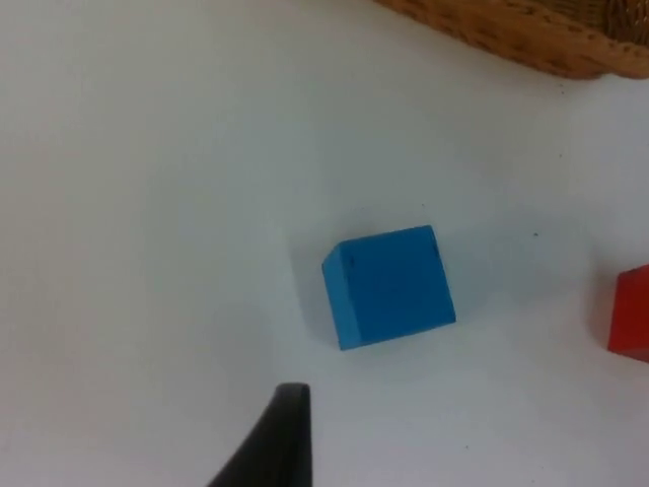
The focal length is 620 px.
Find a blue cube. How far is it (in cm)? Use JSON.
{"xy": [388, 293], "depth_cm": 29.2}
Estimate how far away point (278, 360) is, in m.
0.324
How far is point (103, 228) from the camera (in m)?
0.323
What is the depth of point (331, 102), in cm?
36.5
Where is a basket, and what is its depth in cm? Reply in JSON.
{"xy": [578, 40], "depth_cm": 33.1}
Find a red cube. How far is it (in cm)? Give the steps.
Position in the image: (630, 329)
Edges: (628, 271), (628, 356)
Size in the image = 356 - 271 = 85 px
Actual size ≈ 5.0 cm
Distance from the camera = focal length × actual size / size in the image = 620 × 5.0 / 85 = 36.5 cm
